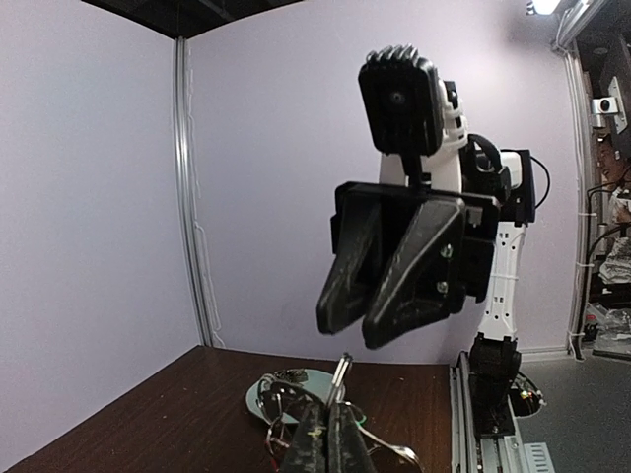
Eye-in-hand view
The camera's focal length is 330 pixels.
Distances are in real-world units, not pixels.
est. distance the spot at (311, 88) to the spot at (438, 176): 66.8 cm
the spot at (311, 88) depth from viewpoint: 74.2 cm
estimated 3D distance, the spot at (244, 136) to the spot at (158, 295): 47.5 cm
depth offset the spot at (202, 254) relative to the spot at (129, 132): 22.2 cm
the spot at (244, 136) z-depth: 82.0 cm
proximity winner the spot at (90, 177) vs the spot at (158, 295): the spot at (90, 177)
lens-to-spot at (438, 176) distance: 17.8 cm
